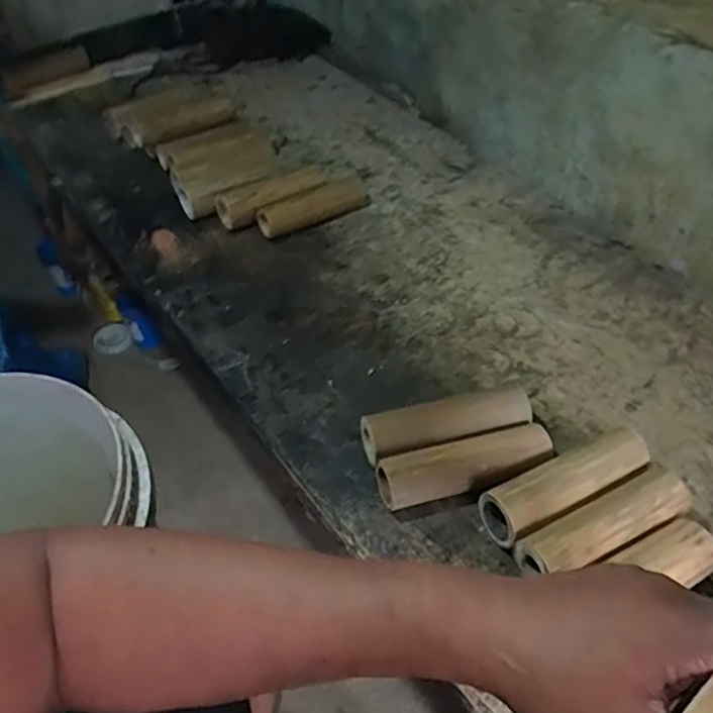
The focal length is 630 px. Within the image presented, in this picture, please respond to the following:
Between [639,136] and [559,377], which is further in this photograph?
[639,136]

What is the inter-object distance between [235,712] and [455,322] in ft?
1.715

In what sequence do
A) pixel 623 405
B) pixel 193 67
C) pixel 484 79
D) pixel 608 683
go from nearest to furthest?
pixel 608 683 < pixel 623 405 < pixel 484 79 < pixel 193 67

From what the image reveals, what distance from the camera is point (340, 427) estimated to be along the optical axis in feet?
2.399

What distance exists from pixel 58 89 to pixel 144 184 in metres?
0.343

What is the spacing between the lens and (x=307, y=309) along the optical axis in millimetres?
869

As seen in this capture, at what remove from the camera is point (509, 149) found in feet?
3.789

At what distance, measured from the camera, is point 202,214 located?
3.283ft

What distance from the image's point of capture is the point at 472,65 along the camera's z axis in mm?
1168

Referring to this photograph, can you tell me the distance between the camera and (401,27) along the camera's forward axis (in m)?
1.241

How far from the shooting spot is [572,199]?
3.600ft

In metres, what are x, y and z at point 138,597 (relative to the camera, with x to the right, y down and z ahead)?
(-0.104, 0.115, 0.302)

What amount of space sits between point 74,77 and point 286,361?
884 mm

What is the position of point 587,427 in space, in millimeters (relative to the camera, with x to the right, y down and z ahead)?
(268, 83, 733)

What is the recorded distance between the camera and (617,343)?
841 millimetres

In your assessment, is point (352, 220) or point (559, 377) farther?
point (352, 220)

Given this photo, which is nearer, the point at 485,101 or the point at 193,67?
the point at 485,101

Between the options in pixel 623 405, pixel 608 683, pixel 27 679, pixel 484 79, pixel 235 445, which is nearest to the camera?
pixel 608 683

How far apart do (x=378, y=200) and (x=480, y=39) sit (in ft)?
1.174

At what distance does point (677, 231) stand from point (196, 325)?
726 mm

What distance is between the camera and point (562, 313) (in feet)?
2.871

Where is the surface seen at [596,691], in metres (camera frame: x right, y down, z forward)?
(0.096, 0.134, 0.254)

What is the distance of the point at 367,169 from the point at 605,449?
70.3cm
